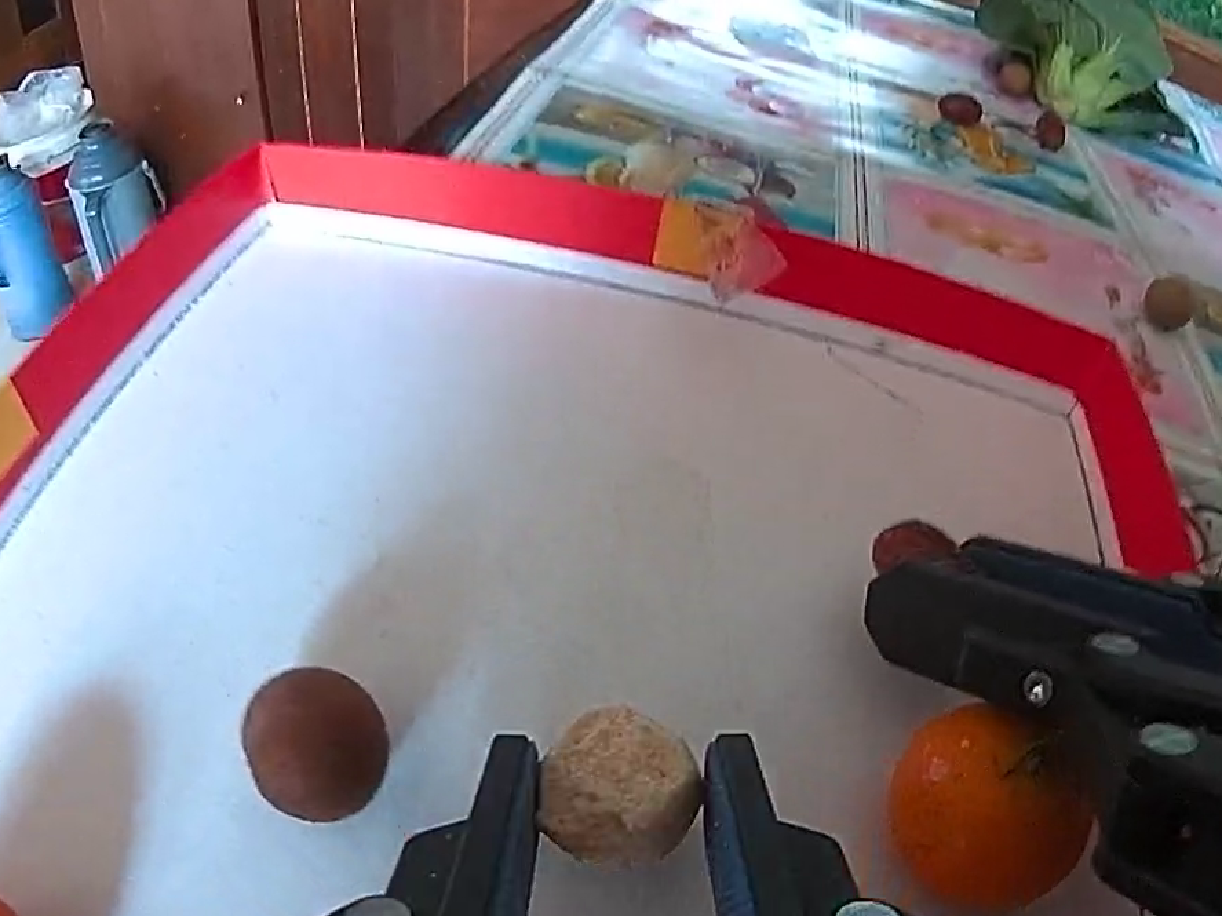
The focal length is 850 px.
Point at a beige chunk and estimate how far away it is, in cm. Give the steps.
Position in the image: (620, 783)
Endpoints: (553, 748), (684, 835)
Apparent size = sqrt((684 - 553)^2 + (835 - 748)^2) = 157 px
Actual size ≈ 2.3 cm
Depth = focal length * actual size / apparent size = 850 * 2.3 / 157 = 12.5 cm
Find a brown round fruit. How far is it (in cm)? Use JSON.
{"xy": [314, 733], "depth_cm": 11.7}
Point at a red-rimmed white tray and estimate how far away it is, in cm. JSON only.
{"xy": [405, 422], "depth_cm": 18.9}
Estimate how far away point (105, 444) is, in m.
0.176
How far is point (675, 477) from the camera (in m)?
0.187
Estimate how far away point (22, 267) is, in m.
1.209
